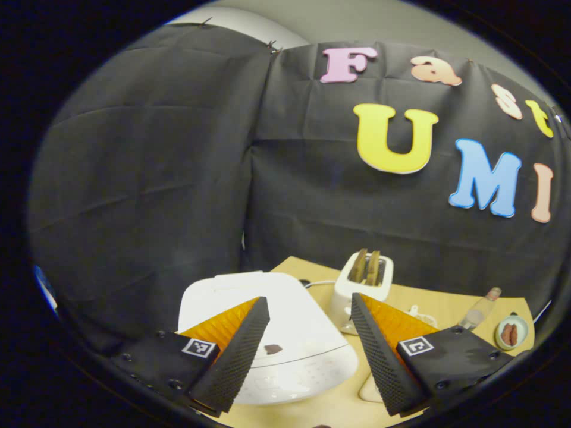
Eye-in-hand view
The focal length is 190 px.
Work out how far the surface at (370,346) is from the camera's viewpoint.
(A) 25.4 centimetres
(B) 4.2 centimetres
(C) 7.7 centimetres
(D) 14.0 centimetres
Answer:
C
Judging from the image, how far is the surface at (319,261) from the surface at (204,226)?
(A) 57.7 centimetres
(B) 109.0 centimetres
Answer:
A
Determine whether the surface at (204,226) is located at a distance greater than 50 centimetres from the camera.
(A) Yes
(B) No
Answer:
A
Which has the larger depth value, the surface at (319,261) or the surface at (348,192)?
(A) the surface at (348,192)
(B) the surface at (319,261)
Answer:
B
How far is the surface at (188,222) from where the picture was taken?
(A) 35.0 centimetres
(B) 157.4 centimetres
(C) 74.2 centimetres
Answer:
C
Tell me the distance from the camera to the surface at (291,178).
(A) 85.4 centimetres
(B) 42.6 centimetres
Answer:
A
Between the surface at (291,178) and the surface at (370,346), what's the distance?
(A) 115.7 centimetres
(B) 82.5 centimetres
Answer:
B
